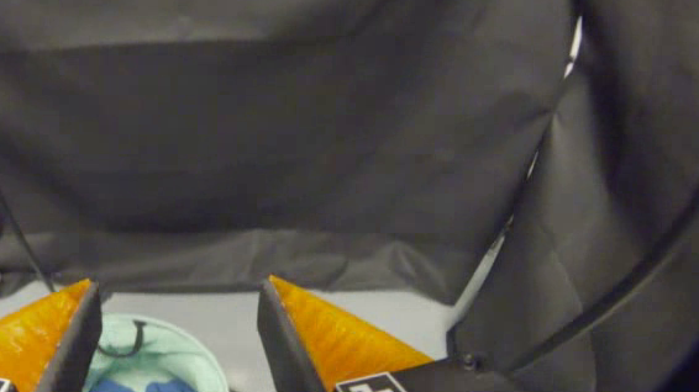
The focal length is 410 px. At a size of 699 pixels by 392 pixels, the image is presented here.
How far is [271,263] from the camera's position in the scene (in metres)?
1.186

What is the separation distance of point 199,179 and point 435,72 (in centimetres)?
63.4

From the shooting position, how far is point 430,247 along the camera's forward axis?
1.261 meters

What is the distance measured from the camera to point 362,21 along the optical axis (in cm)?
72.0

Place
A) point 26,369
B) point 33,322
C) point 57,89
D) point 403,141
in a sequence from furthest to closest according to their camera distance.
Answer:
point 403,141 > point 57,89 > point 33,322 > point 26,369

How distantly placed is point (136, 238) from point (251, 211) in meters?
0.351

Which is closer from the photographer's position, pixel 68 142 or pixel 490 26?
pixel 68 142

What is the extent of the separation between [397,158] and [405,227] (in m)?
0.293

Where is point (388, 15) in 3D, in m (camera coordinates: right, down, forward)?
(0.107, -0.396, 0.730)

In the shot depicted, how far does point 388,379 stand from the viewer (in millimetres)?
89

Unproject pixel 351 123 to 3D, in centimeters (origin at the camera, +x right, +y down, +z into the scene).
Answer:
(0.8, -18.5, 91.0)

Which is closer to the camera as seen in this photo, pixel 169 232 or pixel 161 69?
pixel 161 69

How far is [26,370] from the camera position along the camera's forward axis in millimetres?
67

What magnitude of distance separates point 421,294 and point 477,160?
543mm

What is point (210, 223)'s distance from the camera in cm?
104.3

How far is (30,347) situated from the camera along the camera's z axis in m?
0.078

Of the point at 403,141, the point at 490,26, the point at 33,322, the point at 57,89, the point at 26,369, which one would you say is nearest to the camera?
the point at 26,369

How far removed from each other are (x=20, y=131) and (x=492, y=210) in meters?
1.257

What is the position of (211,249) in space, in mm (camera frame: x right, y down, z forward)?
(-396, 188, 1117)

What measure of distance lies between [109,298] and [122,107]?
0.708 m

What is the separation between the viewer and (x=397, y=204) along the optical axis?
46.12 inches

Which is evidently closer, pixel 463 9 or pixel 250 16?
pixel 250 16

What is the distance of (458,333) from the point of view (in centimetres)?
114.2
